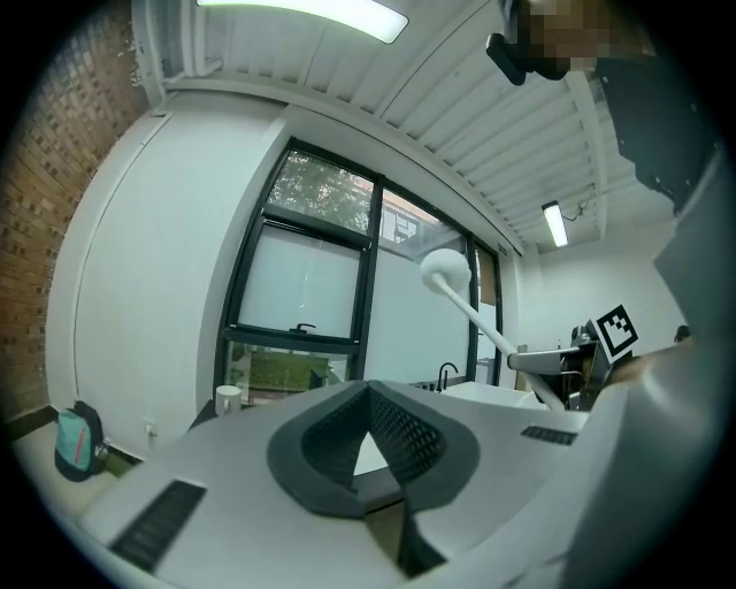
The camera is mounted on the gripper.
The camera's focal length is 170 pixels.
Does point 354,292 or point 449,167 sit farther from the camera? Point 449,167 lies farther out.
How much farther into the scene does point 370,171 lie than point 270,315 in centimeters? Roughly 76 cm farther from the camera.
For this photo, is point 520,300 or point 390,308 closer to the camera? I'd say point 390,308.
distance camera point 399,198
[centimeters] It's 222 cm away.
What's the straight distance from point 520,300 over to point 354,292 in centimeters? Estimated: 359 cm.
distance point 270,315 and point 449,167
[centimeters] Roughly 285 cm.
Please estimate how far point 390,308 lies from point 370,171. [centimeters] Roughly 175 cm in a straight line.
